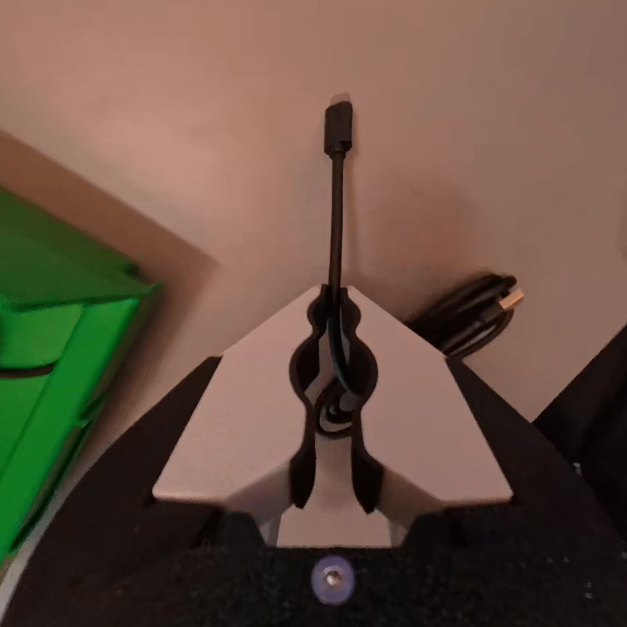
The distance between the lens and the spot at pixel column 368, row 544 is 24.6 centimetres.
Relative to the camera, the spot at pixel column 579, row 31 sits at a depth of 16.4 centimetres.
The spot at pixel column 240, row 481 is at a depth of 6.6 centimetres.
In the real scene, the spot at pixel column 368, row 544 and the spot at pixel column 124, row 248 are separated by 23.9 centimetres, point to point.
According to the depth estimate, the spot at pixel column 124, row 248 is 18.1 centimetres from the camera.
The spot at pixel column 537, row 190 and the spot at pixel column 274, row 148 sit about 13.4 centimetres from each other.
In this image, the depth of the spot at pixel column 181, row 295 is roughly 18.9 centimetres.
